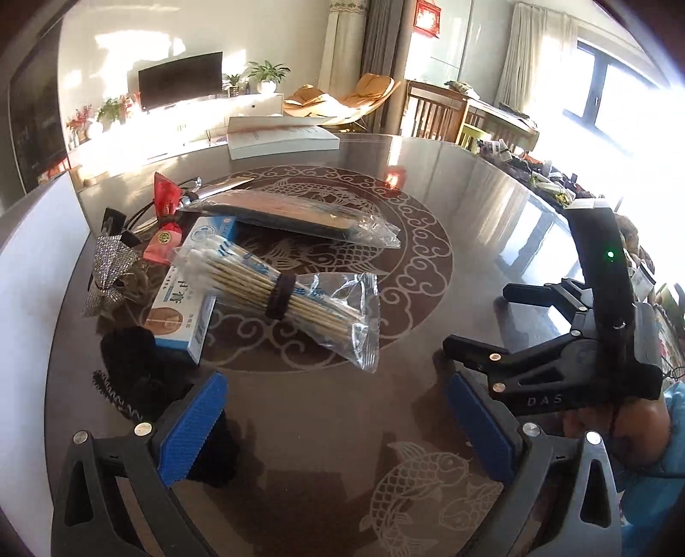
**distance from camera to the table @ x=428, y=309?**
The table @ x=428, y=309 sits about 0.196 m away.

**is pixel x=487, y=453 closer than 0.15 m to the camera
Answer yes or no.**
yes

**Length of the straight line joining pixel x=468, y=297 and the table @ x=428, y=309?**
About 0.046 m, straight-line.

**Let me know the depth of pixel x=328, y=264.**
Depth: 0.215 m.

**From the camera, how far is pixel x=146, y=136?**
Estimated at 1.705 m.

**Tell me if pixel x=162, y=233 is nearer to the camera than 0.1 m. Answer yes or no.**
no

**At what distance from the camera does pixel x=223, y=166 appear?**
Pixel x=223, y=166 sits about 0.365 m away.

